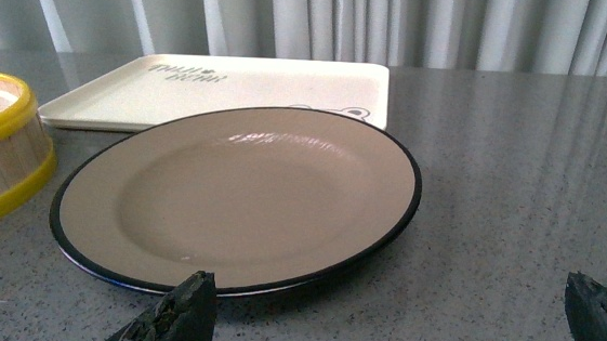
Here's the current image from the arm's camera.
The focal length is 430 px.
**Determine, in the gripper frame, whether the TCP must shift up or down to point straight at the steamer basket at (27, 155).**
Down

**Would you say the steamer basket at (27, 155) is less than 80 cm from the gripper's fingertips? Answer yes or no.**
Yes

